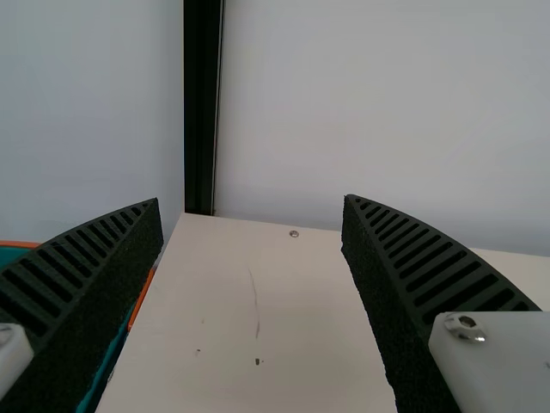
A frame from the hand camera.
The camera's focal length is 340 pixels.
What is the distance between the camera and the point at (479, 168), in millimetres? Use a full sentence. Seen from the camera, the point at (479, 168) lies at a depth of 514 mm.
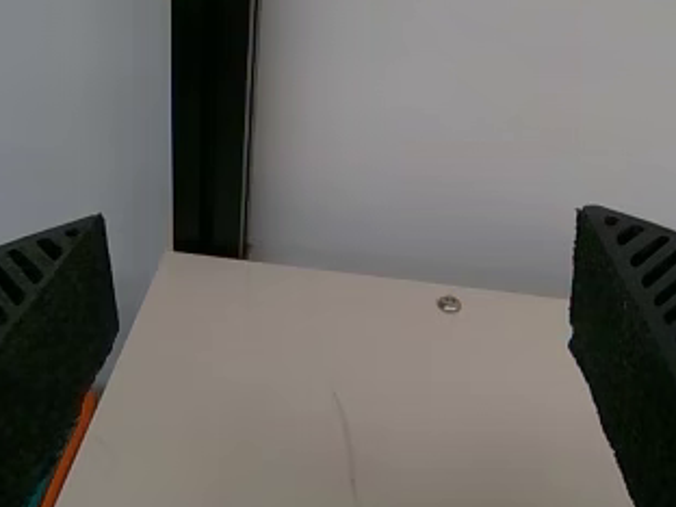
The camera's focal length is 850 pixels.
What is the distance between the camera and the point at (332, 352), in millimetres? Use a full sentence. Seen from the camera, the point at (332, 352) lies at a depth of 453 mm.
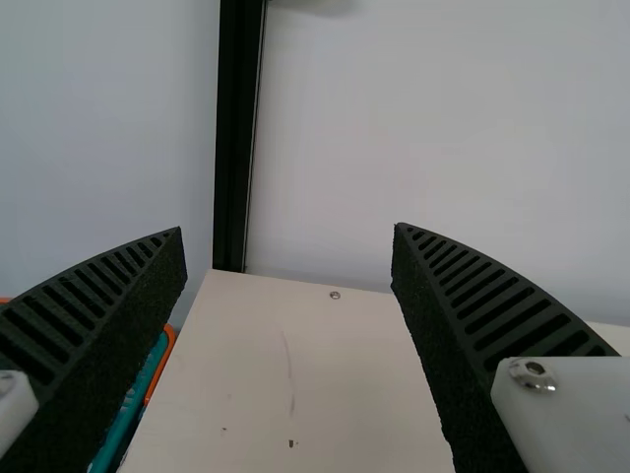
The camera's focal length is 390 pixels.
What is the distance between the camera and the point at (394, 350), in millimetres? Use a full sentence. Seen from the camera, the point at (394, 350) lies at a depth of 437 mm.
